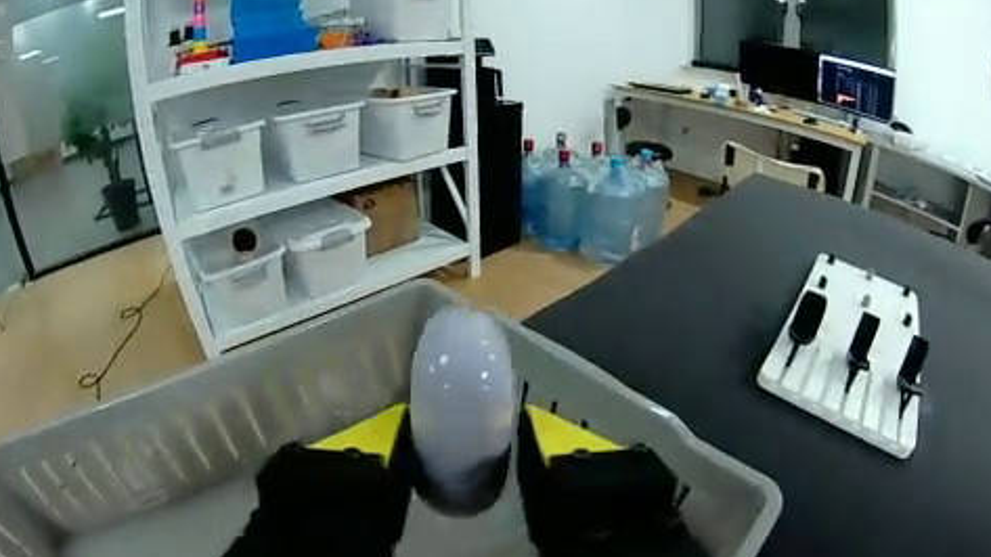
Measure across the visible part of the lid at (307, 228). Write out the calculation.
Physical span ~ 31.0 cm
Endpoints: (277, 238), (360, 213)
Span in the image = sqrt((360 - 277)**2 + (238 - 213)**2) = 87 px
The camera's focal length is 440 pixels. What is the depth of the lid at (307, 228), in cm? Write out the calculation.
Distance = focal length * physical span / span in the image = 440 * 31.0 / 87 = 156.8 cm
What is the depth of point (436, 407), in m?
0.09
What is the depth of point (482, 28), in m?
2.01
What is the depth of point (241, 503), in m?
0.20
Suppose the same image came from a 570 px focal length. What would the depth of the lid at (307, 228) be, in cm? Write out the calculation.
Distance = focal length * physical span / span in the image = 570 * 31.0 / 87 = 203.1 cm
